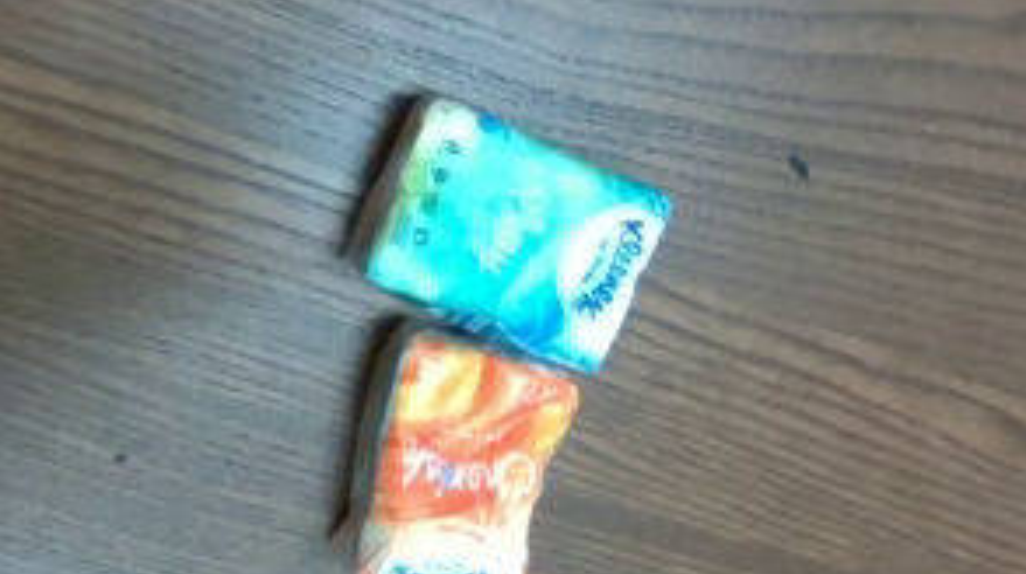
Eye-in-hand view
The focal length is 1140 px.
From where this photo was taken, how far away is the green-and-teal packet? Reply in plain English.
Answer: The depth of the green-and-teal packet is 301 mm.
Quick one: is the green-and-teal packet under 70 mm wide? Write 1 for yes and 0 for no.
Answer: 1
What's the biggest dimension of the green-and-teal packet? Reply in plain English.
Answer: The actual length of the green-and-teal packet is close to 75 mm.
